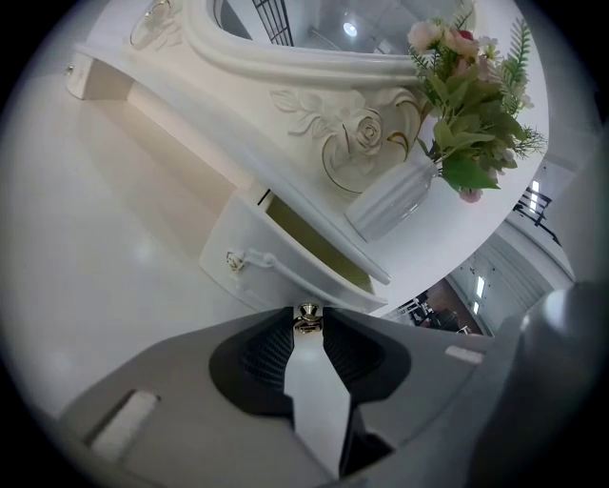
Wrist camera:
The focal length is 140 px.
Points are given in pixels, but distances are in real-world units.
1. Find the distance between the spot at pixel (350, 123) and the spot at pixel (386, 170).
9.3 cm
2. How much farther from the viewer is the spot at pixel (386, 170) than the spot at pixel (350, 123)?
4.6 cm
3. How far is the spot at pixel (384, 117) from me, looking through this camera?
15.3 cm
4. How far would I have to move to get from the spot at pixel (266, 131) to the spot at pixel (372, 156) in a straight line?
15.7 cm
5. Let me know the depth of the spot at pixel (412, 192).
14.1 cm
